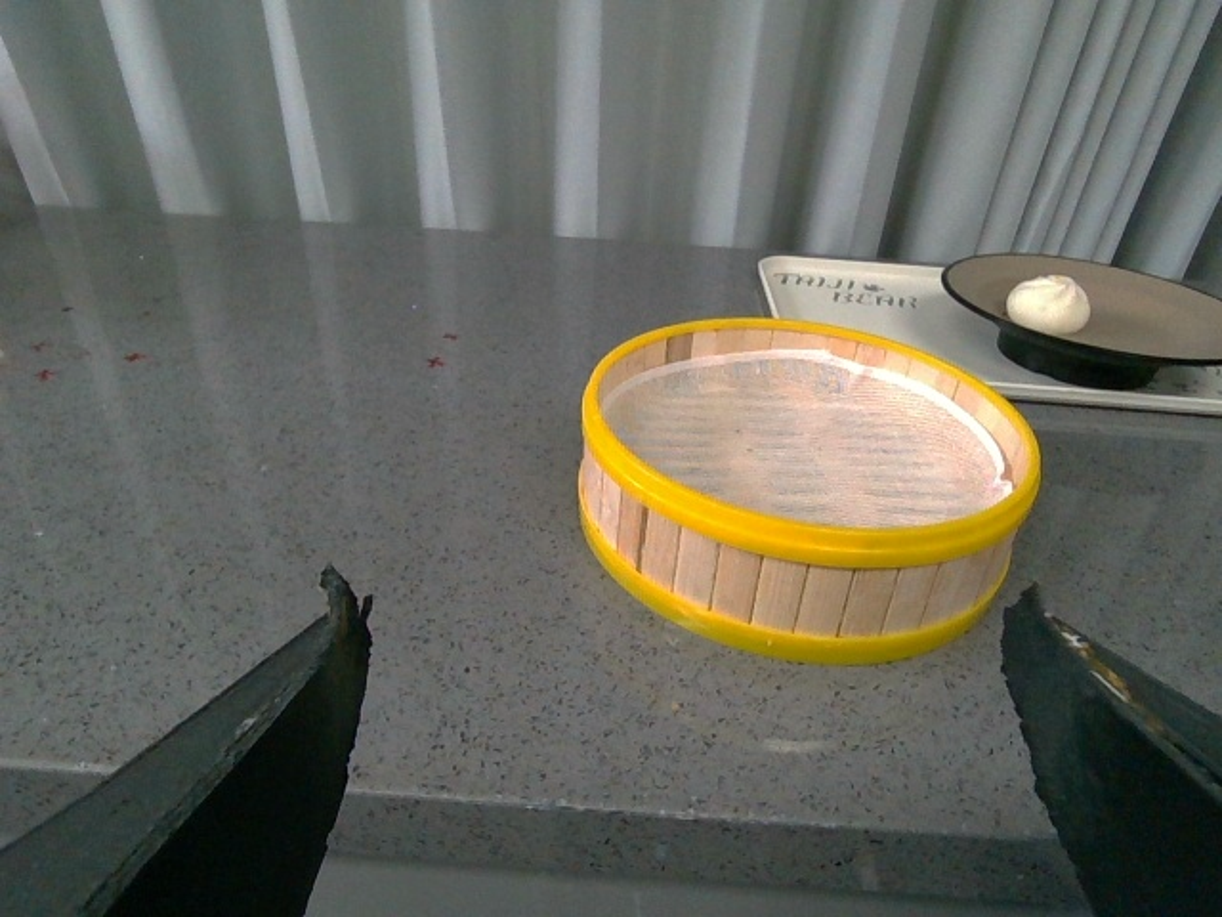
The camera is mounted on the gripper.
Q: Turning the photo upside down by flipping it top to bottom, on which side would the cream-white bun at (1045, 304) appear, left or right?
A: right
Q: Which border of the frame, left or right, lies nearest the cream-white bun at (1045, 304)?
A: right
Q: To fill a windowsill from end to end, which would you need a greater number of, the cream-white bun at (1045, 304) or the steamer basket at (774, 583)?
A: the cream-white bun
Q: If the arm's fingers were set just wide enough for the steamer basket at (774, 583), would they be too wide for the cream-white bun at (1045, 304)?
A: yes
